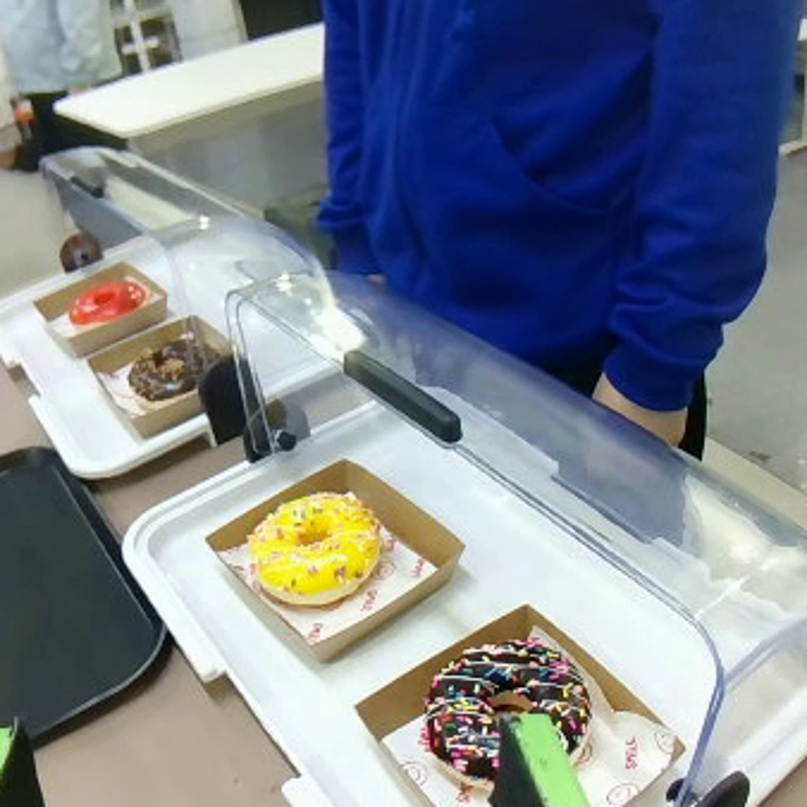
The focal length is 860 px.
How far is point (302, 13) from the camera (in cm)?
432.5
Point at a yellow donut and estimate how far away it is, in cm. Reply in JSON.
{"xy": [316, 545], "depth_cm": 59.2}
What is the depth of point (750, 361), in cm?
224.5
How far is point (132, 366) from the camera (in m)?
0.891
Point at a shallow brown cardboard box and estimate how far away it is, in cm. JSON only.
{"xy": [402, 519], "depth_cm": 60.9}
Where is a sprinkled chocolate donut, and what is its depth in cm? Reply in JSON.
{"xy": [528, 676], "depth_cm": 46.8}
